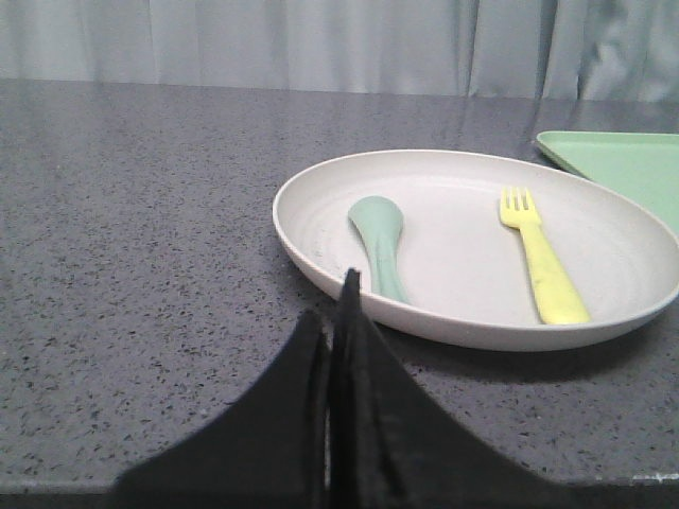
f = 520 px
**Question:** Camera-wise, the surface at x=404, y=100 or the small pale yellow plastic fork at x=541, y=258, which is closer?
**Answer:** That's the small pale yellow plastic fork at x=541, y=258.

